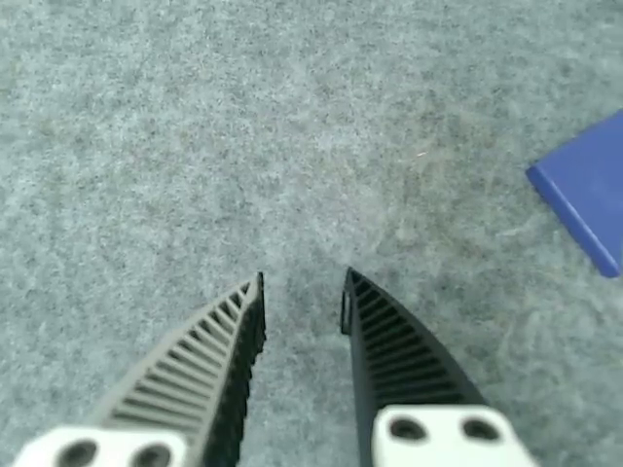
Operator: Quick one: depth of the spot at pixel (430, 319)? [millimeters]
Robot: Around 149 mm
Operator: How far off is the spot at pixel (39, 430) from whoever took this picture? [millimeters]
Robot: Around 142 mm
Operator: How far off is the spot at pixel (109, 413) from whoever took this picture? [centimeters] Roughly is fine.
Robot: Around 8 cm
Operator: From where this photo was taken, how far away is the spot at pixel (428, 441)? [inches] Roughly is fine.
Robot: Around 3 in
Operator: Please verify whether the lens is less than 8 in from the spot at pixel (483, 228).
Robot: Yes
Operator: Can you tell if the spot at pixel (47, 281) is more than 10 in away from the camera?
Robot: No
